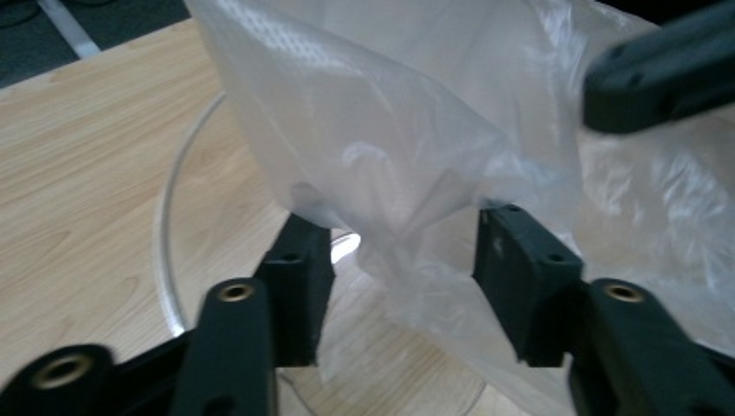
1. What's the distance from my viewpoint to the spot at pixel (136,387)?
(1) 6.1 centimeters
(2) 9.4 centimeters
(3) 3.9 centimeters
1
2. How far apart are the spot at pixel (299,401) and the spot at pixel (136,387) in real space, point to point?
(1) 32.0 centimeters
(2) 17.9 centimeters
2
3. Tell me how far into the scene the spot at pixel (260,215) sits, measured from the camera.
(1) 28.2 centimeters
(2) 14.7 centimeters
1
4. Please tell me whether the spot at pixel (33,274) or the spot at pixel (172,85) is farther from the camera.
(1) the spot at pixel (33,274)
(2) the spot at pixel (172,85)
2
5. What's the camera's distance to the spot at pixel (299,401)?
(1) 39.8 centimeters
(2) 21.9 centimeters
2
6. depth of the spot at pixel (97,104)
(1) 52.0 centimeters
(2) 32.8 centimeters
2
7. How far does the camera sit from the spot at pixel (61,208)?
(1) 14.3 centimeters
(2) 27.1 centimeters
2
